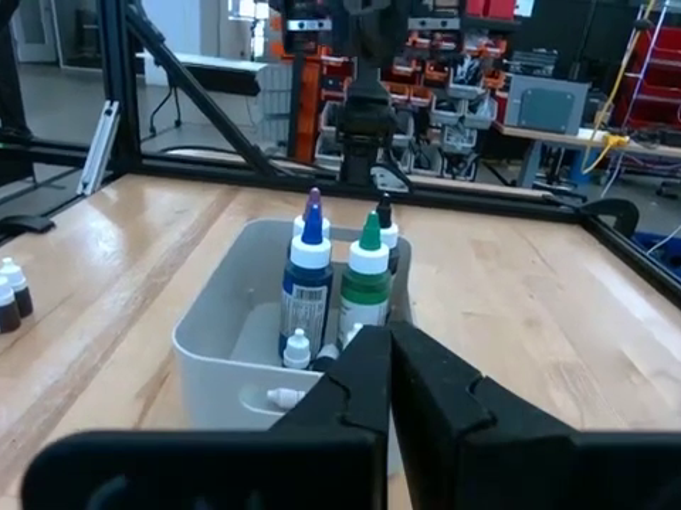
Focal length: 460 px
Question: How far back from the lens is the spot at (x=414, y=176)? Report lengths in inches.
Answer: 31.7 inches

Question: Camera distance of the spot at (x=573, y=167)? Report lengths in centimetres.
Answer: 358.2 centimetres

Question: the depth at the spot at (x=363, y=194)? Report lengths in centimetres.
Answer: 71.5 centimetres

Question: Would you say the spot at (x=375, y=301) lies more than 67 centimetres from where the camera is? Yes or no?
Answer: no

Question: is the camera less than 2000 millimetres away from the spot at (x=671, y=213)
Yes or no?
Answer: no

